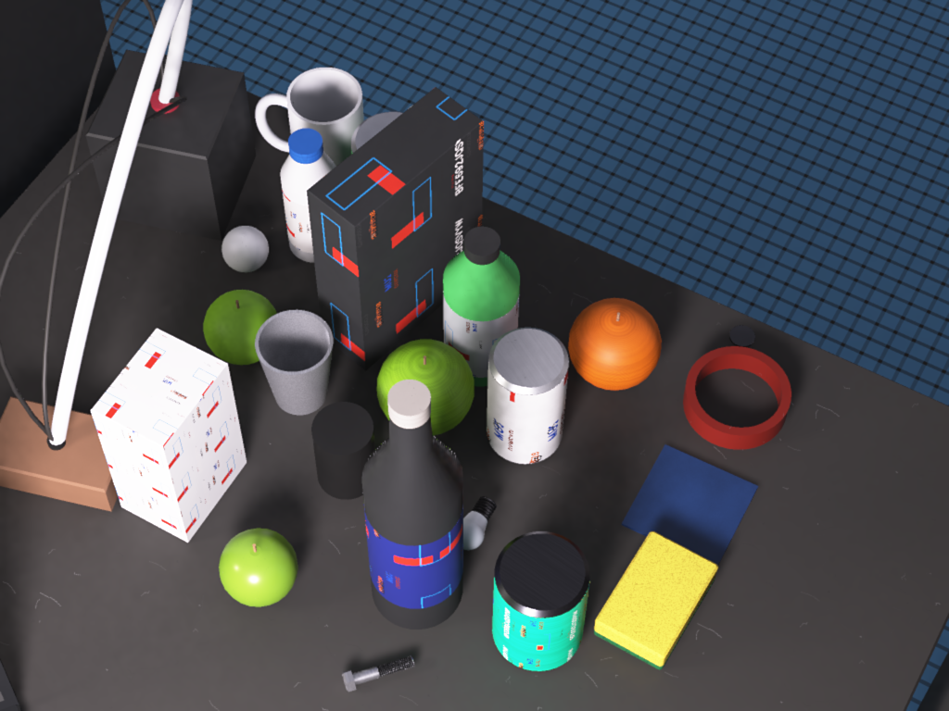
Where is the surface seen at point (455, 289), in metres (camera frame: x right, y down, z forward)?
(-0.016, -0.055, 1.553)

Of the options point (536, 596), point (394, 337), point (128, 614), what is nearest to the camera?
point (536, 596)

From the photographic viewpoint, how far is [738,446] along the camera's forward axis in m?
1.615

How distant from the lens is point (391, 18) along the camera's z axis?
10.187ft

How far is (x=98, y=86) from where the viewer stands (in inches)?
76.47

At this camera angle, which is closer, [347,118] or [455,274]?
[455,274]

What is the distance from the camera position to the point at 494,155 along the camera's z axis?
2945 mm

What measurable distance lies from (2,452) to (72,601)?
14.3 centimetres

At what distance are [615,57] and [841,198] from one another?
1.471ft

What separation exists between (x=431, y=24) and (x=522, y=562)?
1811mm

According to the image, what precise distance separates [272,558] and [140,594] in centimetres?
12.7

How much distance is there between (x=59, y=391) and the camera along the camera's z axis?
5.069 ft

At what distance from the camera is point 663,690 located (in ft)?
4.912

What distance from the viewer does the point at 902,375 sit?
272.6 centimetres

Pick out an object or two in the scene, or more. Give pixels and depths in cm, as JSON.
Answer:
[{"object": "ball", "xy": [245, 249], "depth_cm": 168.6}, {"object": "sponge", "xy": [655, 600], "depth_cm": 151.3}]

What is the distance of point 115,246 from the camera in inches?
68.28

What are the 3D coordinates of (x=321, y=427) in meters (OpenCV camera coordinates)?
(-0.127, 0.059, 1.540)

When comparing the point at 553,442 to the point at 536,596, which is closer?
the point at 536,596
